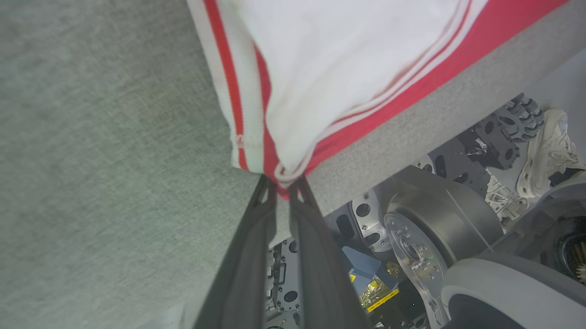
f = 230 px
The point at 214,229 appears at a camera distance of 11 cm.
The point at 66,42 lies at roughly 6 cm from the camera.
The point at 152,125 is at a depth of 8 cm.
